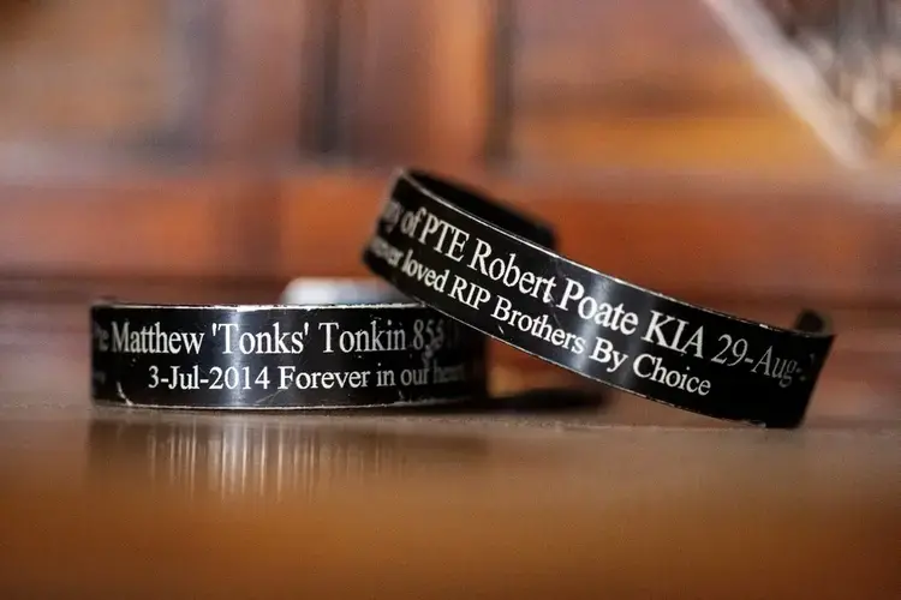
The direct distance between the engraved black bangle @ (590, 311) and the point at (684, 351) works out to 1.3 cm.
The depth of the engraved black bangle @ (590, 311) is 21.1 cm.
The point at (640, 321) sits 21.0 cm from the camera.
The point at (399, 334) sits 22.1 cm from the camera.
